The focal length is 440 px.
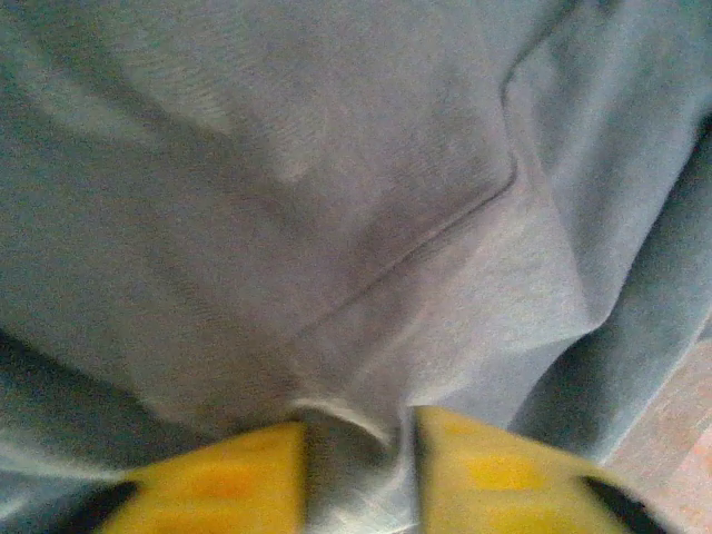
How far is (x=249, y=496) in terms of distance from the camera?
0.205ft

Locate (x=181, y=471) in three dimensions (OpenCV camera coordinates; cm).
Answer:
(-2.7, 3.2, 6.9)

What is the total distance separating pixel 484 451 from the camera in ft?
0.234

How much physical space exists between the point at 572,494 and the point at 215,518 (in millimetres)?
48

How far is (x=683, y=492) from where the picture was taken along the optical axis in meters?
0.542

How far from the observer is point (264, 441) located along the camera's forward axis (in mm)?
79

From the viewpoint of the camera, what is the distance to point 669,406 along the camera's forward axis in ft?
1.240

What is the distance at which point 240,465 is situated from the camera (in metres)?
0.071

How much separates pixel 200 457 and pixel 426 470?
0.125ft

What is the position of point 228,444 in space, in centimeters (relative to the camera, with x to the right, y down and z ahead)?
(-2.2, 3.1, 7.7)

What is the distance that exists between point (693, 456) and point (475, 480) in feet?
2.138

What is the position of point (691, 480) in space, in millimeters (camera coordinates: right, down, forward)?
(423, 263, 539)

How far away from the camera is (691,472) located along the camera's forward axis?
21.27 inches

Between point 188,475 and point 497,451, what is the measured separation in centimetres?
5.0

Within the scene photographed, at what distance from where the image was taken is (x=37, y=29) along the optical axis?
0.067 metres

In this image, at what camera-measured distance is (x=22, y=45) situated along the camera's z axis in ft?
0.220
